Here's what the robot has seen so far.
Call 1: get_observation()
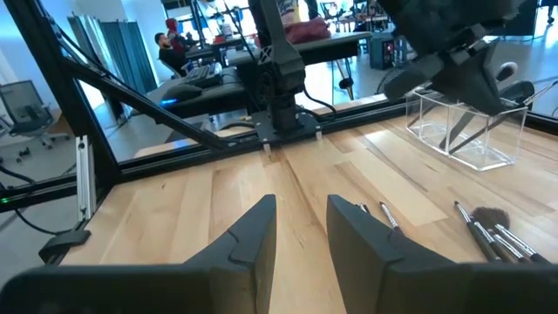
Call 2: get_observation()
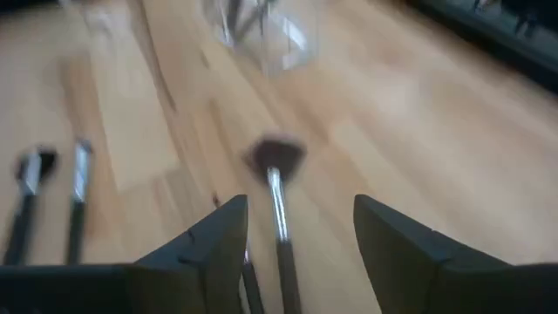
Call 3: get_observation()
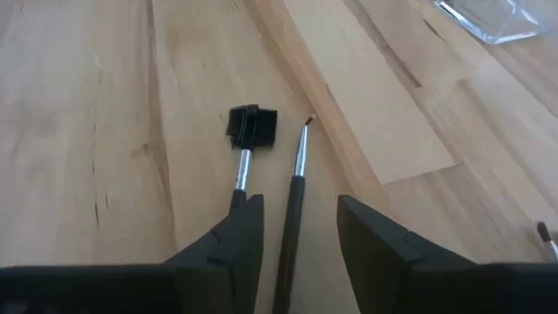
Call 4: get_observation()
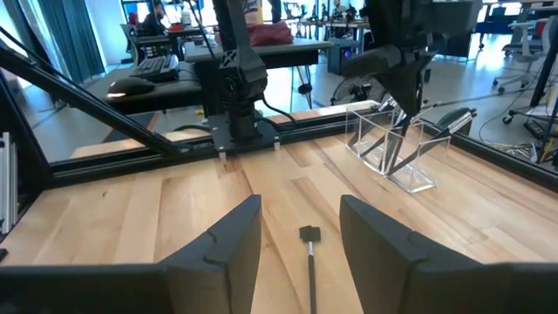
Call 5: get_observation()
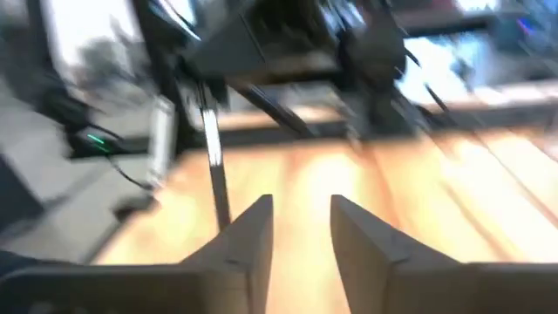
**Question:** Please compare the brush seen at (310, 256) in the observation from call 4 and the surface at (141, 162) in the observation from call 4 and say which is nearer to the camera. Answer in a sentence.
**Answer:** The brush seen at (310, 256) in the observation from call 4 sits closer.

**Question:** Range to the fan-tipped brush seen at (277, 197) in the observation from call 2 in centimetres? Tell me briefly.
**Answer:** It's roughly 16.6 cm from the lens.

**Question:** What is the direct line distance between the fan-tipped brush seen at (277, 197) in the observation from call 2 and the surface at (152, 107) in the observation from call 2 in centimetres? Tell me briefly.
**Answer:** Looks like 12.4 cm.

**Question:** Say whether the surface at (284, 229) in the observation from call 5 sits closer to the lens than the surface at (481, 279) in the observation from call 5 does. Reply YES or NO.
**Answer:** NO

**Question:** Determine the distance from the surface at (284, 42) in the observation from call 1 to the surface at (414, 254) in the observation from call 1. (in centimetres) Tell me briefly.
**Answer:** About 50.0 cm, straight-line.

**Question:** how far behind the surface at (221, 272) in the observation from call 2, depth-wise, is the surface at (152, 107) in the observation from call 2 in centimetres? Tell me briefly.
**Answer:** Roughly 14.6 cm farther from the camera.

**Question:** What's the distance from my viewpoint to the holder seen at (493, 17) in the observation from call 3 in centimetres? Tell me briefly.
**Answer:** Depth: 19.8 cm.

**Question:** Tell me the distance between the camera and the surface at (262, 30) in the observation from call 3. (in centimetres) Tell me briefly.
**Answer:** Approximately 18.6 cm.

